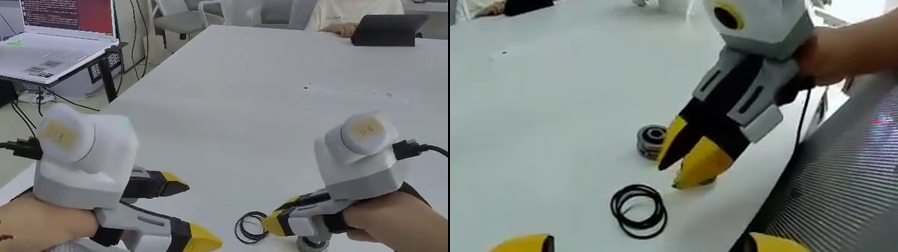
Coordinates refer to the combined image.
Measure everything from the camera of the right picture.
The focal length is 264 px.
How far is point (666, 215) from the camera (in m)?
0.231
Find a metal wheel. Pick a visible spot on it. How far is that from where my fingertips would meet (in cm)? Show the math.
Where the fingertips would meet: pixel (666, 240), depth ≈ 11.6 cm
Metal wheel: pixel (654, 139), depth ≈ 29.3 cm
Forward = object depth - fingertip depth = 29.3 - 11.6 = 17.7 cm
Right of the fingertips ≈ -0.9 cm
Down from the fingertips ≈ -3.4 cm
Straight-line distance = √(forward² + right² + down²) = √(17.7² + (-0.9)² + (-3.4)²) = 18.0 cm
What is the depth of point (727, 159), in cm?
19.2
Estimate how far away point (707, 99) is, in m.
0.226
